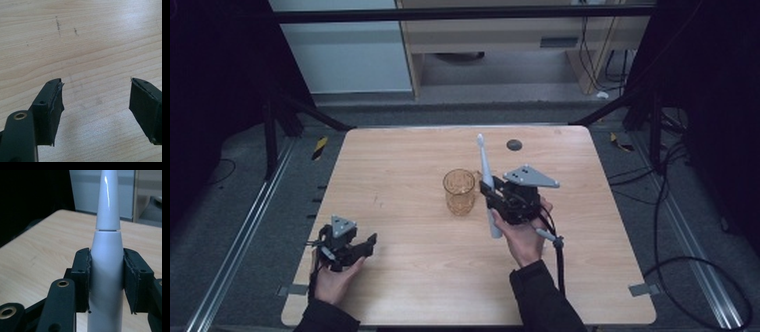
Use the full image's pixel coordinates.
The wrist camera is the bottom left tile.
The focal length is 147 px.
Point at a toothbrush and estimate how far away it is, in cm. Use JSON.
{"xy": [106, 271], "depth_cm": 9.2}
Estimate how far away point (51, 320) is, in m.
0.049
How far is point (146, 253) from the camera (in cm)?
38.5
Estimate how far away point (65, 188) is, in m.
1.466
